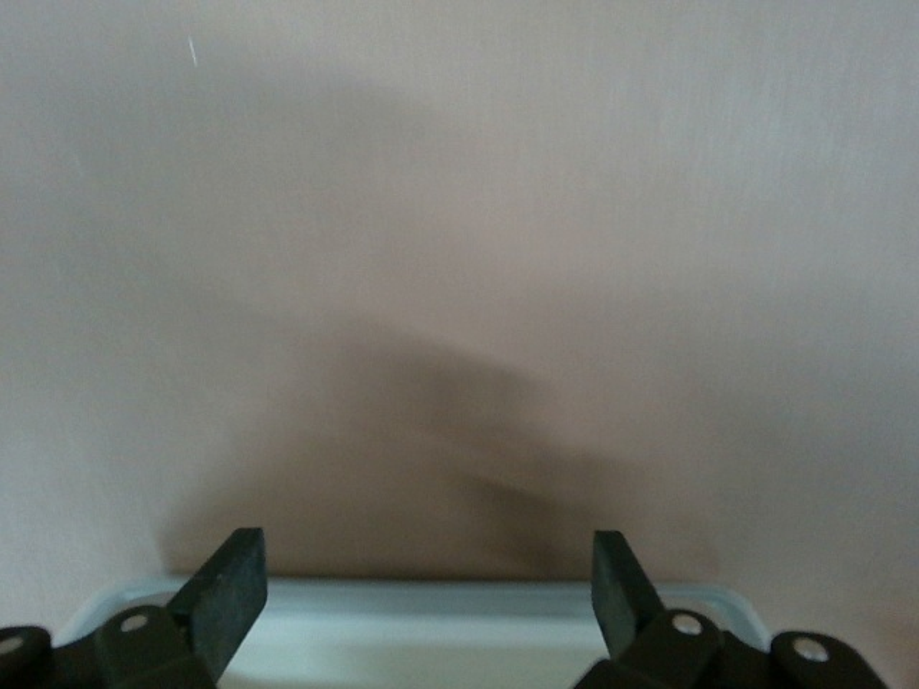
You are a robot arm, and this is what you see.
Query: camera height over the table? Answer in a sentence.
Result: The camera is 19.3 centimetres above the table.
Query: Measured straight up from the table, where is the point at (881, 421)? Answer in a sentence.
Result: The point at (881, 421) is 0.0 centimetres above the table.
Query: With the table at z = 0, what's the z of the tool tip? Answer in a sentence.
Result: The tool tip's height over the table is 6.5 centimetres.
